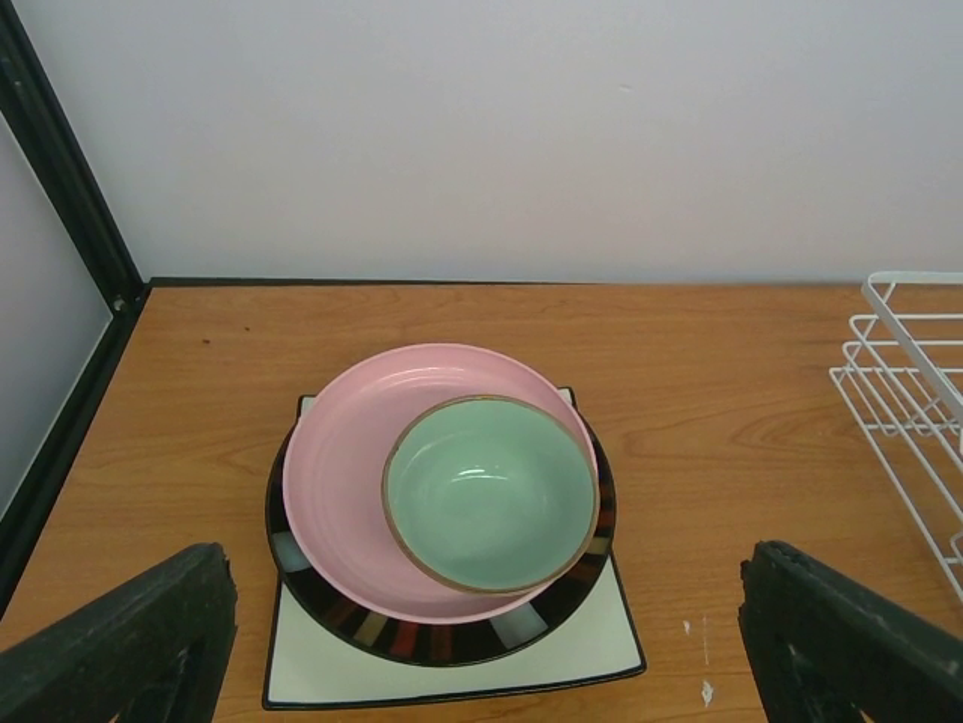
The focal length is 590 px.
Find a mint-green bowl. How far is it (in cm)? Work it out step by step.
Position in the image: (489, 493)
Edges: (417, 421), (563, 567)
Size in pixels = √((563 − 417)² + (567 − 421)²) = 206 px
True size ≈ 11.6 cm
Depth = focal length × true size / size in pixels = 590 × 11.6 / 206 = 33.2 cm
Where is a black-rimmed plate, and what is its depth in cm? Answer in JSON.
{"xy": [450, 639], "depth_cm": 31.8}
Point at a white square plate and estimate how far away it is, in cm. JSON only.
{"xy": [578, 666], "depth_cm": 33.3}
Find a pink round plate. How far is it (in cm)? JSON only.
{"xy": [337, 482], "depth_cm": 38.2}
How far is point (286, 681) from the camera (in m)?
0.32
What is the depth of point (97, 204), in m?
0.53
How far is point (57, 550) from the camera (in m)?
0.39
